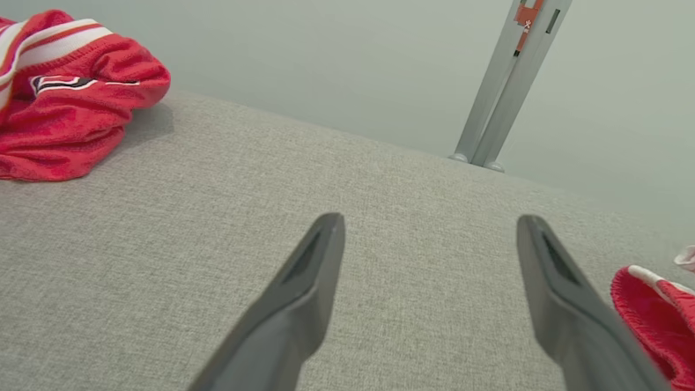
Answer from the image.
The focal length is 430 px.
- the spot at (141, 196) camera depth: 11.0 inches.
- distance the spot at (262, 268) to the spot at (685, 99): 28.8 inches.
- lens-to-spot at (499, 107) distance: 26.4 inches.
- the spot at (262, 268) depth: 9.7 inches.
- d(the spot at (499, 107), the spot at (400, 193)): 16.4 inches.
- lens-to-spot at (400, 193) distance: 13.2 inches.
